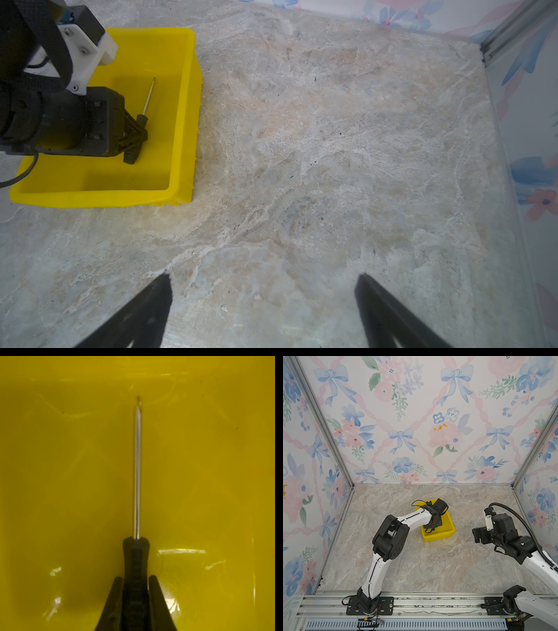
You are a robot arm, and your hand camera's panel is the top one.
Q1. What's the hand-relative offset to the screwdriver seen at <149, 96> in cm?
A1. left by 19.6; up by 4.6; forward by 29.2

Q2. If you want to line up with the bin seen at <184, 90>, is it a left or a right move?
A2. left

Q3. How far away along the pointing direction is the bin seen at <184, 90> from the gripper fingertips in cm?
A3. 21.3

